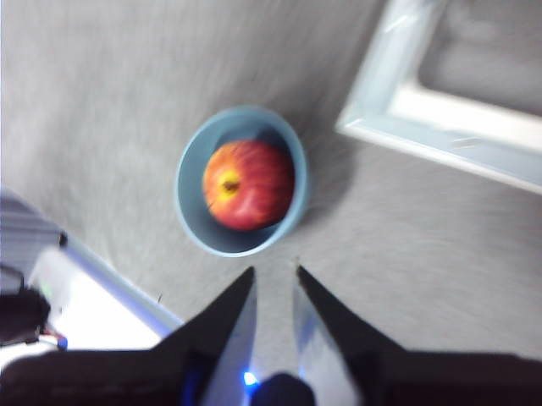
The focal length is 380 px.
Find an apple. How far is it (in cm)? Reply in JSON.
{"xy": [249, 173], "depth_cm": 29.0}
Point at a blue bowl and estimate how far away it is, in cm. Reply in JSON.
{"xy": [246, 122], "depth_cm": 32.1}
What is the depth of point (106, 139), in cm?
47.2
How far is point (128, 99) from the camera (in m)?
0.462
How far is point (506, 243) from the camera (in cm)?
26.2
